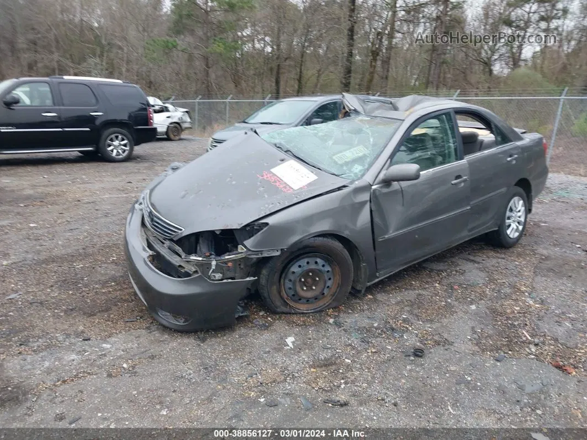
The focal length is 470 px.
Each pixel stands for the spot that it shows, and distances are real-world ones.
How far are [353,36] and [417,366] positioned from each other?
69.1 ft

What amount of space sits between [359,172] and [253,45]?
25227 millimetres

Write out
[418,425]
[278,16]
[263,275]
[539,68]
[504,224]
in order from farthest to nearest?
1. [278,16]
2. [539,68]
3. [504,224]
4. [263,275]
5. [418,425]

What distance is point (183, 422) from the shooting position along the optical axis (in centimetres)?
257

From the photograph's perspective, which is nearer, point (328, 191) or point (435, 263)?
point (328, 191)

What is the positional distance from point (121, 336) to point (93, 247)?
205cm

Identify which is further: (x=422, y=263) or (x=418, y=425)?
(x=422, y=263)

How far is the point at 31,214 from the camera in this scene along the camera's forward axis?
6.37 m

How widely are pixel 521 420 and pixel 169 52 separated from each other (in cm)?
2781

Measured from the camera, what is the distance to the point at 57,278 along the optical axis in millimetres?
4297

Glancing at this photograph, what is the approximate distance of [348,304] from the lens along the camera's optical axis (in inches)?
156

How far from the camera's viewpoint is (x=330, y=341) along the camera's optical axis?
3.40m

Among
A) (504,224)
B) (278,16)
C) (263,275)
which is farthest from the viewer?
(278,16)

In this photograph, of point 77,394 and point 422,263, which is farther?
point 422,263

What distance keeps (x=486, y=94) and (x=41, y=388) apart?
55.7 ft

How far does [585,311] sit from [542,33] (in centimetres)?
2185

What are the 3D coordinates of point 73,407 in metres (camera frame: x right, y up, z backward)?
(-1.24, -1.06, -2.65)

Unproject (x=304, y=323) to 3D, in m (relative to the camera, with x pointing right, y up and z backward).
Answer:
(0.08, -0.80, -3.61)

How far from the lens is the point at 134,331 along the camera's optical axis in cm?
345

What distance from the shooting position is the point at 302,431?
2.53 meters

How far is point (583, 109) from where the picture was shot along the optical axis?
11.1 metres

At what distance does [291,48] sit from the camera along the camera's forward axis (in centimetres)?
2642

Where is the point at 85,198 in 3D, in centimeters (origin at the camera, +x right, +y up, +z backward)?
(-325, 33, -734)
